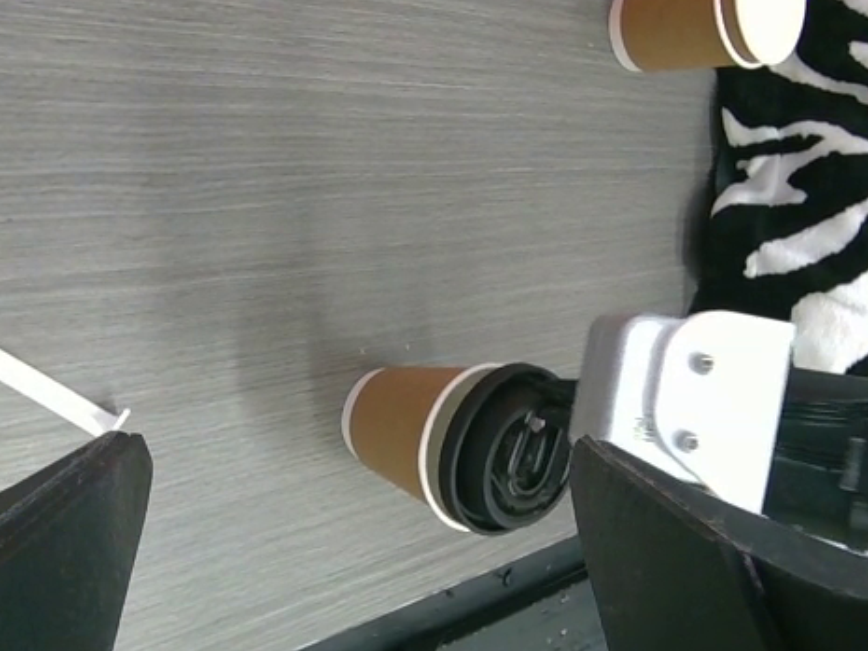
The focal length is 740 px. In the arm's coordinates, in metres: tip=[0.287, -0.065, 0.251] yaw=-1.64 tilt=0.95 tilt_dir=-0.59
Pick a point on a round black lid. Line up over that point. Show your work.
Round black lid: pixel (508, 450)
Where the gripper would land: (72, 356)
Error right in the image ~ 0.161 m
Error up in the image ~ -0.043 m
Image right, in the arm's axes = (cos(yaw), sin(yaw)) = (cos(-1.64), sin(-1.64)) = (-0.069, -0.998)
Image up, in the arm's axes = (-sin(yaw), cos(yaw)) = (0.998, -0.069)
Move = error right * image right + error up * image up = 0.161 * (-0.069, -0.998) + (-0.043) * (0.998, -0.069) = (-0.054, -0.158) m
Goal = tip + move = (0.287, -0.065) + (-0.054, -0.158) = (0.233, -0.223) m
Distance to move = sqrt((-0.054)**2 + (-0.158)**2) = 0.167 m
Lined up already (within 0.02 m)? 0.167 >= 0.02, so no
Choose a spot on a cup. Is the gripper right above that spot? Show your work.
Cup: pixel (723, 6)
Where the gripper would land: (72, 356)
Error right in the image ~ 0.372 m
Error up in the image ~ 0.208 m
Image right, in the arm's axes = (cos(yaw), sin(yaw)) = (cos(-1.64), sin(-1.64)) = (-0.069, -0.998)
Image up, in the arm's axes = (-sin(yaw), cos(yaw)) = (0.998, -0.069)
Move = error right * image right + error up * image up = 0.372 * (-0.069, -0.998) + 0.208 * (0.998, -0.069) = (0.182, -0.386) m
Goal = tip + move = (0.287, -0.065) + (0.182, -0.386) = (0.469, -0.451) m
Distance to move = sqrt(0.182**2 + (-0.386)**2) = 0.427 m
Lined up (within 0.02 m)? 0.427 >= 0.02, so no
